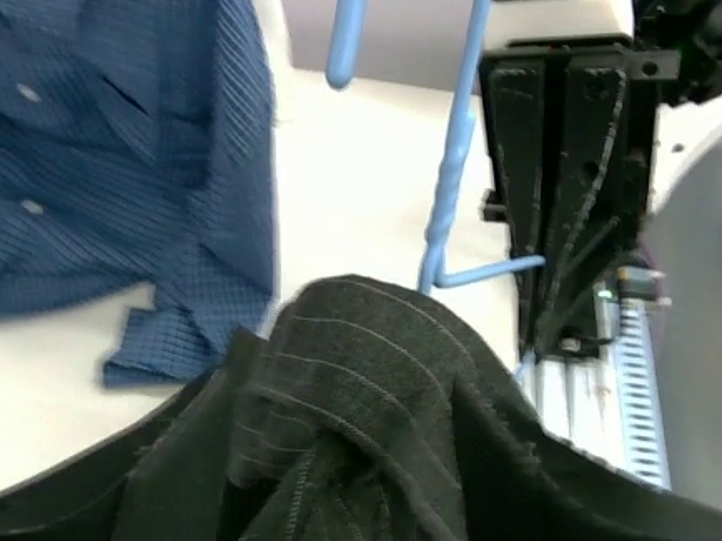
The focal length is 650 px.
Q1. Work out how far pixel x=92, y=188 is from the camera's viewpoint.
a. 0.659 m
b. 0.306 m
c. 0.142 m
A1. a. 0.659 m

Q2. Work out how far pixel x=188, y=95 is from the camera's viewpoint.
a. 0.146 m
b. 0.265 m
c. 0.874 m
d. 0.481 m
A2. d. 0.481 m

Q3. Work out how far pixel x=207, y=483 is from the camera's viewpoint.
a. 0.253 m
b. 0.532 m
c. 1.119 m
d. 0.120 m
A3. d. 0.120 m

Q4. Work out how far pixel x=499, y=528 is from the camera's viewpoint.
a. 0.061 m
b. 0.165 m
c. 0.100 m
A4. c. 0.100 m

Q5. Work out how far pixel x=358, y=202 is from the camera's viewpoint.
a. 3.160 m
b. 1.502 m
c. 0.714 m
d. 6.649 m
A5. c. 0.714 m

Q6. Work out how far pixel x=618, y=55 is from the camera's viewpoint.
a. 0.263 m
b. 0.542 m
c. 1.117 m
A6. a. 0.263 m

